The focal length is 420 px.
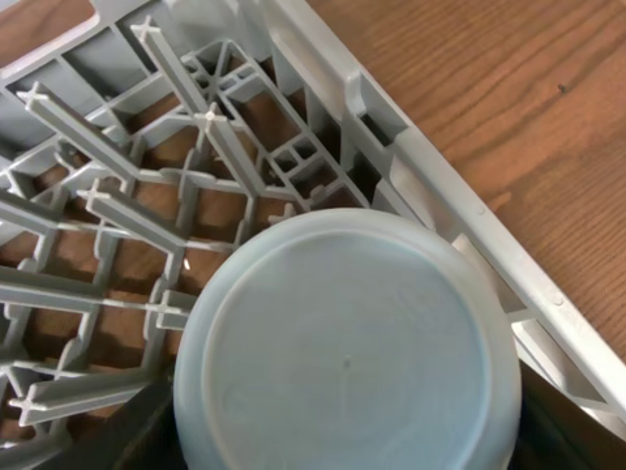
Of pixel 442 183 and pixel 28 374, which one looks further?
pixel 28 374

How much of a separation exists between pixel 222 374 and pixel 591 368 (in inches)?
4.73

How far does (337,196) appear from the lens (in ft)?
0.79

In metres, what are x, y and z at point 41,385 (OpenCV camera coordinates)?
(-0.092, 0.052, 0.152)

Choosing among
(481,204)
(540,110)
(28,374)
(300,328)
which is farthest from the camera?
(540,110)

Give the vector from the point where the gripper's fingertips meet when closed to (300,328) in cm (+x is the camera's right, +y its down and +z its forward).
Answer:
(-1.0, -1.7, -1.5)

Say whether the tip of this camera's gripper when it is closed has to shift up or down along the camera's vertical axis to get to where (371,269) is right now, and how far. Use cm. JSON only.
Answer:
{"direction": "up", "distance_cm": 2.8}

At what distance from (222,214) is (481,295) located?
0.652 feet

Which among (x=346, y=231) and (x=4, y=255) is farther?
(x=4, y=255)

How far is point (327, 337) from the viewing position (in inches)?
3.10

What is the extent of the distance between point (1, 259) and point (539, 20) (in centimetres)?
37.5

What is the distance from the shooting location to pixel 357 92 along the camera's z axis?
0.557ft

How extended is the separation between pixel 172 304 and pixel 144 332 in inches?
4.14

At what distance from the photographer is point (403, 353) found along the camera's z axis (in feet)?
0.25

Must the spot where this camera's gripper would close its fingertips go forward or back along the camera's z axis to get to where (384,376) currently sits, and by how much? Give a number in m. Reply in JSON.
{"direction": "back", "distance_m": 0.019}

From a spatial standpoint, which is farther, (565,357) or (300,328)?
(565,357)

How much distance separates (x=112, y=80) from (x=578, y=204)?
11.46 inches

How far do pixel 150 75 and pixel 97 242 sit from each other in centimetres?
10.9

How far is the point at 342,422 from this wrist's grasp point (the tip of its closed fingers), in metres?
0.02

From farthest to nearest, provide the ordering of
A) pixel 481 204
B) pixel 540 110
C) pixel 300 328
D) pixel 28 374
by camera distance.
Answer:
pixel 540 110, pixel 28 374, pixel 481 204, pixel 300 328

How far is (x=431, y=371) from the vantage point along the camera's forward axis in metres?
0.07

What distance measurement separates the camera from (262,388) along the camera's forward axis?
0.08 m

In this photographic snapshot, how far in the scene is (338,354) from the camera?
0.08 metres

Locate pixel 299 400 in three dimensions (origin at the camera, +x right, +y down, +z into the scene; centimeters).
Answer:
(-0.2, 2.9, 7.6)

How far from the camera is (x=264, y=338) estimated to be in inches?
3.12

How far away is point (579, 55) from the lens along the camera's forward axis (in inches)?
10.47

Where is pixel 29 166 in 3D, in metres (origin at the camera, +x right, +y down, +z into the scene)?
(-0.170, -0.041, 0.268)
